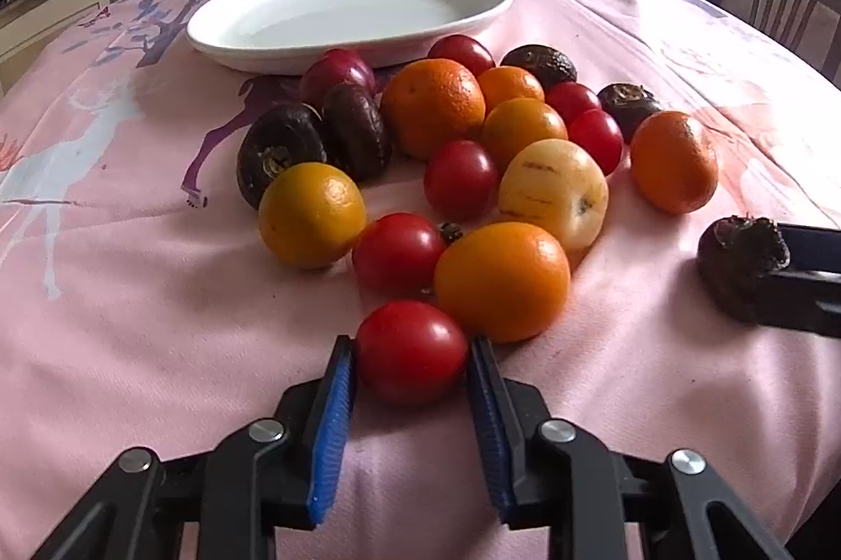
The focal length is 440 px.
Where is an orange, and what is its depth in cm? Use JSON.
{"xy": [501, 278], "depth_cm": 11.8}
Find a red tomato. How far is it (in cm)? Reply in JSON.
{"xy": [410, 350], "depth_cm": 10.6}
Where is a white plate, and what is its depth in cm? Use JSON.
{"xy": [387, 6], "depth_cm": 34.3}
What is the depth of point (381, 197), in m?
0.183
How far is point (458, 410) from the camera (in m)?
0.116
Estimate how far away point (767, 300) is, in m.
0.111
